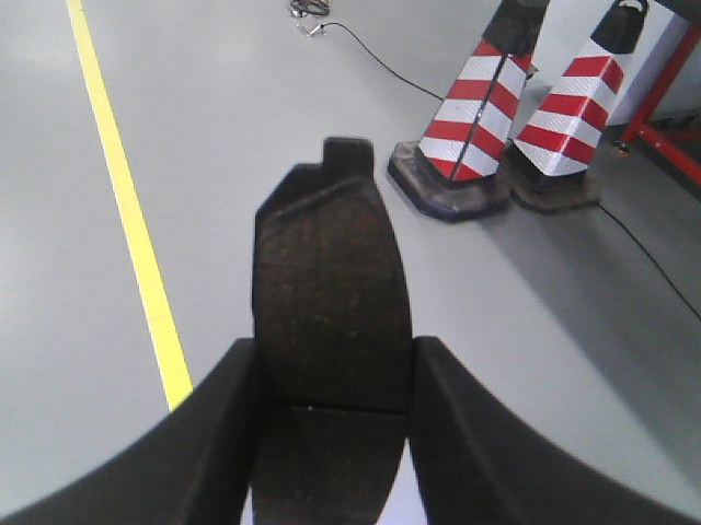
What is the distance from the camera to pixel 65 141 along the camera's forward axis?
165.4cm

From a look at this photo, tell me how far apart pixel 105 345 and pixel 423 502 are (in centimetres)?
122.5

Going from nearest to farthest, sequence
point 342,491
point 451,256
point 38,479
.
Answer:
point 342,491
point 38,479
point 451,256

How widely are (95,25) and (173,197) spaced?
1063 millimetres

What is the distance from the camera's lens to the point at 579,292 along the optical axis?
1.644 meters

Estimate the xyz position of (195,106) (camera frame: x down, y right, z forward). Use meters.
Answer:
(-0.472, -0.498, 1.918)

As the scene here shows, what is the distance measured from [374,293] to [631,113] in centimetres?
245.9

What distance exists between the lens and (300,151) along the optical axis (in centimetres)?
185.5

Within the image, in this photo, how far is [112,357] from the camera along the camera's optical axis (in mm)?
1186

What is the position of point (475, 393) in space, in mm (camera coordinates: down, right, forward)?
(29, 27, 103)

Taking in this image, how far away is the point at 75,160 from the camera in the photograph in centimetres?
160.3

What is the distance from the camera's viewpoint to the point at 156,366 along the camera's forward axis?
1189mm

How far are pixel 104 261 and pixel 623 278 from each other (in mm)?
1545

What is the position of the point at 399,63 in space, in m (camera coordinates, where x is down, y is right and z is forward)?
(-0.804, 0.287, 2.472)

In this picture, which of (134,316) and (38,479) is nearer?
(38,479)

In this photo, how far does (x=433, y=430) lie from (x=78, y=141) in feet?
5.869

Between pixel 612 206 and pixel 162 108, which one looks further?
pixel 612 206

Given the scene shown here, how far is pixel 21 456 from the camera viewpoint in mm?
1011

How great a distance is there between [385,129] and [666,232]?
3.546 feet

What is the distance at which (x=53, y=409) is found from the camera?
108.2 centimetres

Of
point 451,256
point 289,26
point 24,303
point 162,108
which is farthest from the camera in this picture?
point 289,26

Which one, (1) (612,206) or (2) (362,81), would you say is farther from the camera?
(2) (362,81)

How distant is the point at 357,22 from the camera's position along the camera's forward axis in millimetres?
2708
